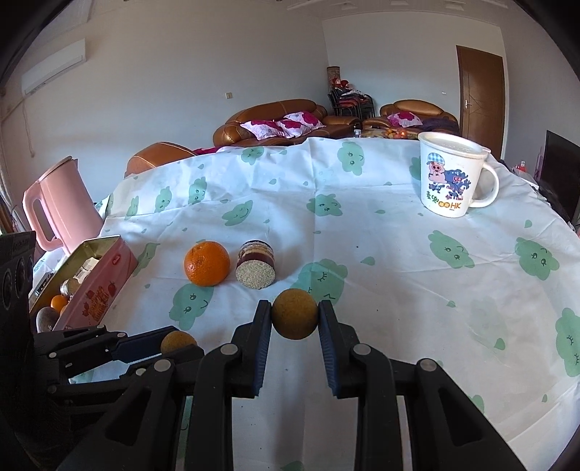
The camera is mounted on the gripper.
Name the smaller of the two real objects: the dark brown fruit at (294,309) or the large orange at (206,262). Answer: dark brown fruit
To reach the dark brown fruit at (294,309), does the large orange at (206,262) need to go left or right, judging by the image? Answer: right
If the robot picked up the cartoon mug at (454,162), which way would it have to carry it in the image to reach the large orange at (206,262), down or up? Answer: down
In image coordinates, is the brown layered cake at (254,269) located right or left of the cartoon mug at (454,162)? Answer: left
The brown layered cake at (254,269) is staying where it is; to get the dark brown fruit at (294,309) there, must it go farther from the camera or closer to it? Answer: farther
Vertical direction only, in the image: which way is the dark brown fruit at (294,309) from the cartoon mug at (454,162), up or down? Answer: down
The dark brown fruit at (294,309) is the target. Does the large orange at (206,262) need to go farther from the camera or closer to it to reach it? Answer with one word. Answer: closer
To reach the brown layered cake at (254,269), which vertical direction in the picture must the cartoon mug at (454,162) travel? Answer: down
